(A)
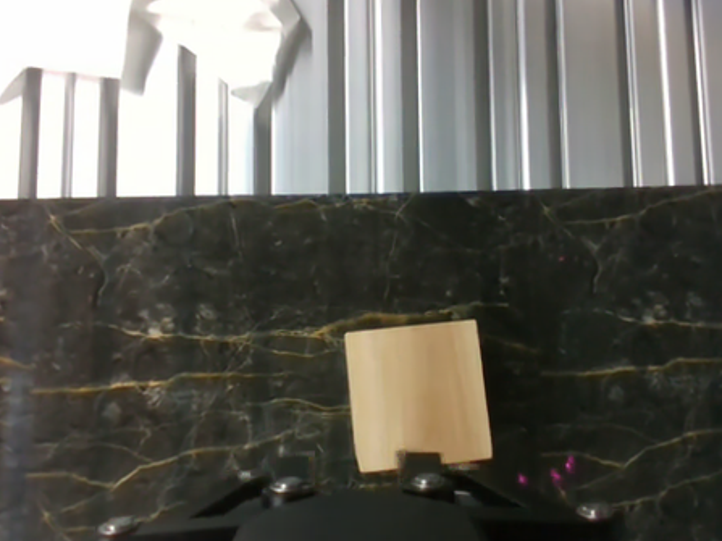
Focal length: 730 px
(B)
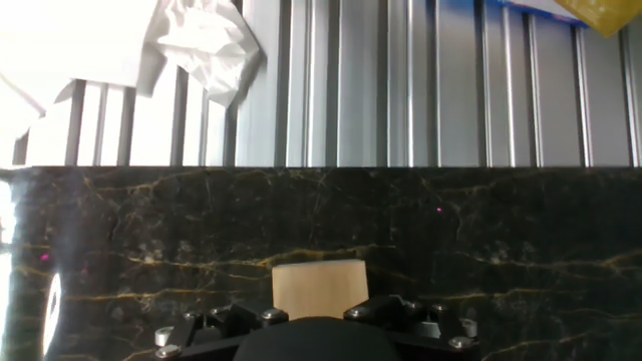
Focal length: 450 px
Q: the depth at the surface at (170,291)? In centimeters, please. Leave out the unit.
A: 33.6
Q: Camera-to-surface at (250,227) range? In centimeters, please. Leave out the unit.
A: 34.5
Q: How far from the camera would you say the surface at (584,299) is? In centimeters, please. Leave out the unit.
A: 34.0
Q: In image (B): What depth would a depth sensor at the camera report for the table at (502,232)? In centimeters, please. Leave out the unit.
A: 34.7
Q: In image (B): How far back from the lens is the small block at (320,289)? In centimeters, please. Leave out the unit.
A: 28.3
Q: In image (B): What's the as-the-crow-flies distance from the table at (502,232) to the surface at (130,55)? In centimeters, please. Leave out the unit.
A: 31.7
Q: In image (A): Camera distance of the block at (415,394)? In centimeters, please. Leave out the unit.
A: 32.3
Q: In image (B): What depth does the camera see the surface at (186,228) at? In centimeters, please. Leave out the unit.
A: 34.4
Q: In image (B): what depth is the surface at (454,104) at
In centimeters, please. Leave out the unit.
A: 36.5
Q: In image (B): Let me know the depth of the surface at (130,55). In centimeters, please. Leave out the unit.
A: 35.3
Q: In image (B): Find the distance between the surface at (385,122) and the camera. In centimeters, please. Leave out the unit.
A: 36.2
